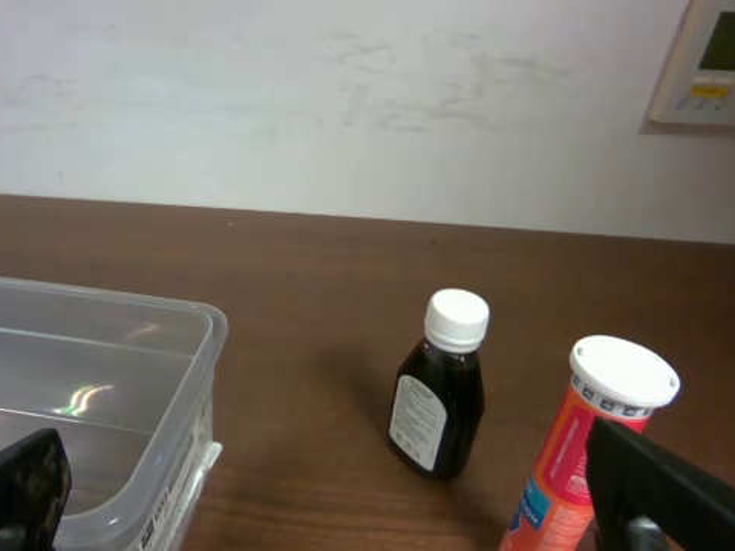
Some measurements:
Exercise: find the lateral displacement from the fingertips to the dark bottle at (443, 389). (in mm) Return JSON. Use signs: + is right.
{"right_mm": 71}

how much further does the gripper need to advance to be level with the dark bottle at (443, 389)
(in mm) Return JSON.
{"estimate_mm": 140}

